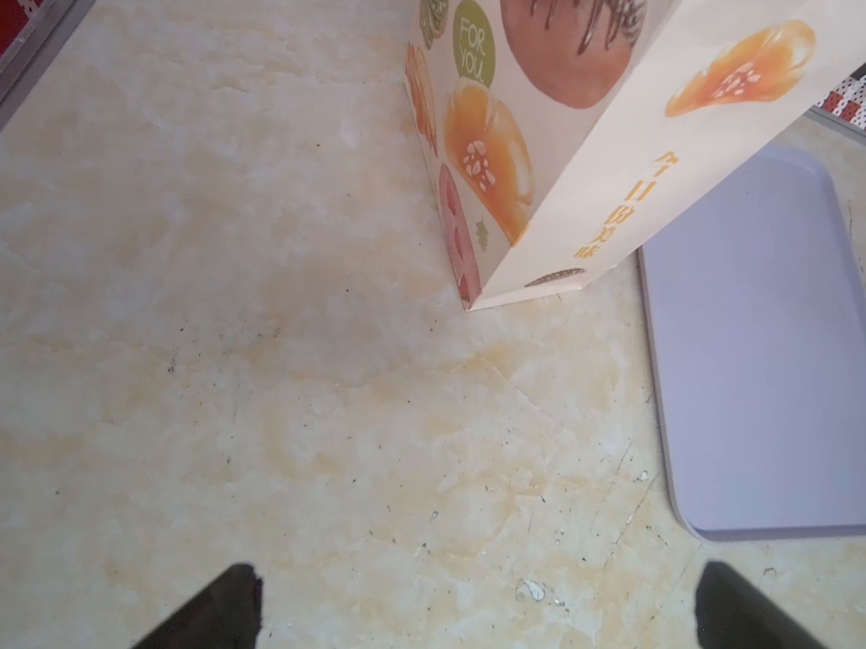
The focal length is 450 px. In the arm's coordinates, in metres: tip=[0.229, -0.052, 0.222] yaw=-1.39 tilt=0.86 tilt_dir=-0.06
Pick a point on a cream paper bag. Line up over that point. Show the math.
Cream paper bag: at (608, 65)
Spot straight below the gripper: (380, 543)
Offset right in the image: about 0.052 m
Offset up in the image: about 0.159 m
Image right, in the arm's axes = (cos(yaw), sin(yaw)) = (cos(-1.39), sin(-1.39)) = (0.180, -0.984)
Image up, in the arm's axes = (-sin(yaw), cos(yaw)) = (0.984, 0.180)
Move = offset right * image right + offset up * image up = 0.052 * (0.180, -0.984) + 0.159 * (0.984, 0.180) = (0.166, -0.023) m
Target = tip + move = (0.229, -0.052) + (0.166, -0.023) = (0.395, -0.075) m
Length of the move = sqrt(0.166^2 + (-0.023)^2) = 0.168 m
Already lined up (within 0.02 m)? 0.168 >= 0.02, so no
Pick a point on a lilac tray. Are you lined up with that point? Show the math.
Lilac tray: at (786, 454)
Spot straight below the gripper: (380, 543)
Offset right in the image: about 0.344 m
Offset up in the image: about 0.061 m
Image right, in the arm's axes = (cos(yaw), sin(yaw)) = (cos(-1.39), sin(-1.39)) = (0.180, -0.984)
Image up, in the arm's axes = (-sin(yaw), cos(yaw)) = (0.984, 0.180)
Move = offset right * image right + offset up * image up = 0.344 * (0.180, -0.984) + 0.061 * (0.984, 0.180) = (0.122, -0.328) m
Target = tip + move = (0.229, -0.052) + (0.122, -0.328) = (0.351, -0.380) m
Length of the move = sqrt(0.122^2 + (-0.328)^2) = 0.350 m
Lined up (within 0.02 m)? 0.350 >= 0.02, so no
